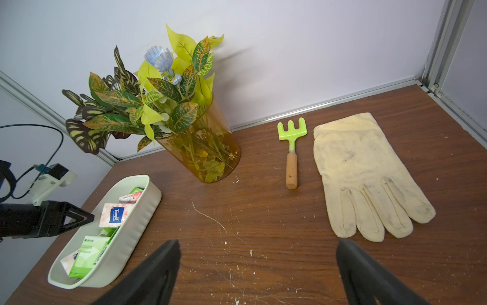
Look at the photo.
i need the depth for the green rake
It's 16.3 in away.
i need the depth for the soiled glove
It's 12.0 in away.
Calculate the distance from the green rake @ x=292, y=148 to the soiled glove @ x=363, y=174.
Close to 6.1 in.
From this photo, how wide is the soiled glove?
About 6.0 in across.
